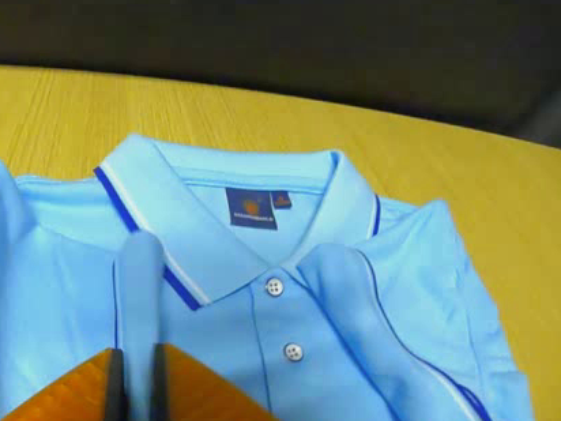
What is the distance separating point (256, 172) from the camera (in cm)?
24.6

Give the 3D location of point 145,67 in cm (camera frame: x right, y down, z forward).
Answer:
(-9.4, -11.7, 28.6)

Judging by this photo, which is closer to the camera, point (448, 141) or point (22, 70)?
point (22, 70)

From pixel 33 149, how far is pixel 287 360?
17.8cm

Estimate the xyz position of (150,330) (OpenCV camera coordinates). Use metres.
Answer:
(-0.045, 0.050, 0.148)

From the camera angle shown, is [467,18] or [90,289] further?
[467,18]

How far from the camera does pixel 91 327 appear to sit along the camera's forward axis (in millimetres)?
148

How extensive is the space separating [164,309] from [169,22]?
0.22 metres

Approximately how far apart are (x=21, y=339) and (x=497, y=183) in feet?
1.26

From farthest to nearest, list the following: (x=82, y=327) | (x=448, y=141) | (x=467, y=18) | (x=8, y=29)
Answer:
(x=448, y=141) > (x=467, y=18) > (x=8, y=29) > (x=82, y=327)

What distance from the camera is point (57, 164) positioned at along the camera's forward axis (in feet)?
0.68

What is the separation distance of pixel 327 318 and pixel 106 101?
0.670 feet

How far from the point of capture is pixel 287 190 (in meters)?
0.25

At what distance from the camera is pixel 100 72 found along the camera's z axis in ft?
0.92

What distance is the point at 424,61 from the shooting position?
36.1 centimetres

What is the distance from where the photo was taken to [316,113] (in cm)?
34.1

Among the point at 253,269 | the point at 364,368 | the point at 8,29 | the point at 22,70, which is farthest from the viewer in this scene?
the point at 22,70

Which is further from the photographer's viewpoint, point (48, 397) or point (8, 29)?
point (8, 29)

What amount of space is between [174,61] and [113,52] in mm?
46

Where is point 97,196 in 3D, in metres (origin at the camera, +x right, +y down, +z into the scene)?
(-0.085, -0.007, 0.190)

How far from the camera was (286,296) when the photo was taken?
18.7 cm

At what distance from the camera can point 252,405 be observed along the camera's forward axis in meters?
0.11

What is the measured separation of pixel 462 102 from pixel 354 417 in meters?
0.37
